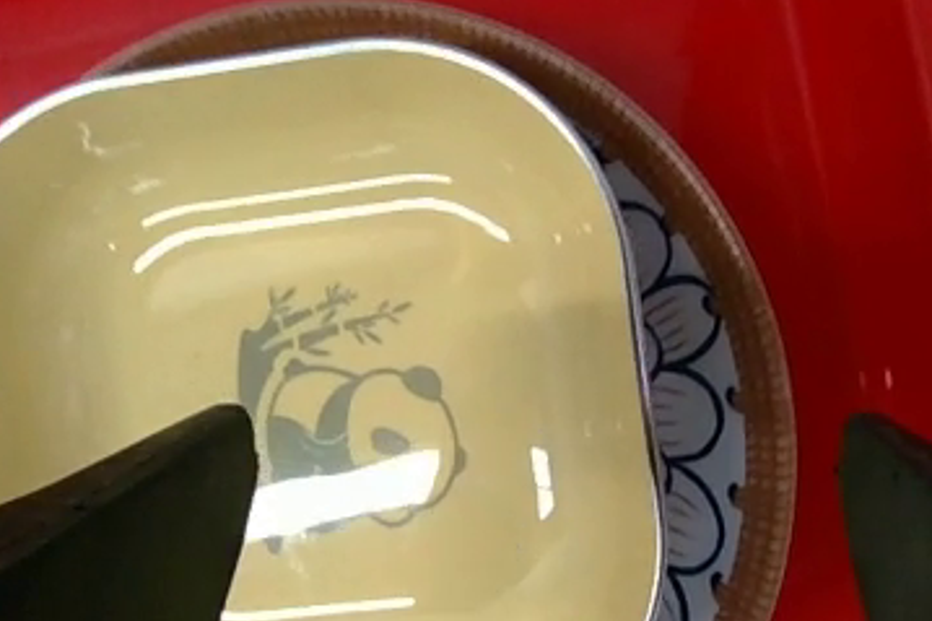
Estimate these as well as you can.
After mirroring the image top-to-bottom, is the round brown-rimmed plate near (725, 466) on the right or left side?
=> Right.
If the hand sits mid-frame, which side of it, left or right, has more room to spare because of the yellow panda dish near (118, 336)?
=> Right.
